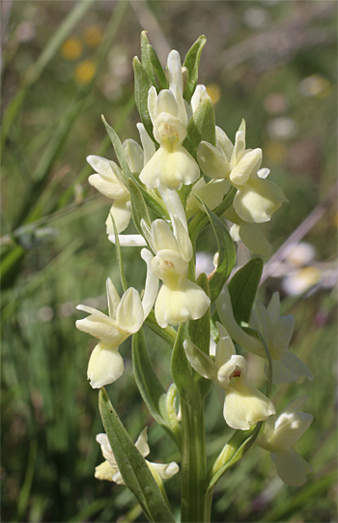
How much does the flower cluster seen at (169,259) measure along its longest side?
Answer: 3.1 inches.
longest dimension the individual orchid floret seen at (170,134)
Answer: 0.9 inches.
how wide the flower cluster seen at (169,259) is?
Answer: 1.4 inches.
